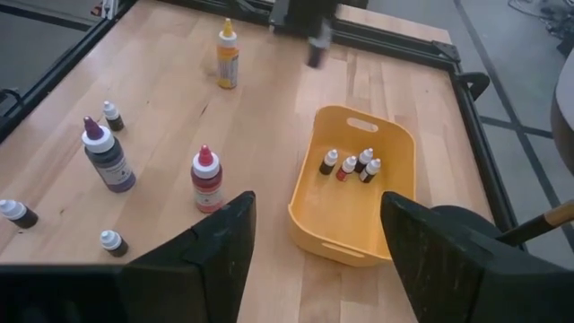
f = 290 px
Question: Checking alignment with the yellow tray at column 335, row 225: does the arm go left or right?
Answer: I'd say right.

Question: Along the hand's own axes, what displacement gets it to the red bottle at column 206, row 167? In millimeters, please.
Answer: Measured from the fingertips in the gripper's own frame, the red bottle at column 206, row 167 lies 94 millimeters left, 58 millimeters down and 185 millimeters forward.

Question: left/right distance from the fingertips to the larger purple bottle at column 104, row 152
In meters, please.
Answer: Approximately 0.206 meters left.

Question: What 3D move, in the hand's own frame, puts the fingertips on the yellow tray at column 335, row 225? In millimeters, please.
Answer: Move the gripper 57 millimeters right, 167 millimeters down and 242 millimeters forward.

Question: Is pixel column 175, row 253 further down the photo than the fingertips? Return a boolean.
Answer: True.

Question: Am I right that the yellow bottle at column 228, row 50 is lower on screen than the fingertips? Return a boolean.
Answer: False.

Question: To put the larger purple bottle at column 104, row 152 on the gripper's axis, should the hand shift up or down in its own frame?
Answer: The gripper should go down.

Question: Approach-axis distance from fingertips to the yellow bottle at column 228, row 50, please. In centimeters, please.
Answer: Still 39.2 centimeters.

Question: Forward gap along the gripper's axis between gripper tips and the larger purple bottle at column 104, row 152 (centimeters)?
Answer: Roughly 19.7 centimeters.

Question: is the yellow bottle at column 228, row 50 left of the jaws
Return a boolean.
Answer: True

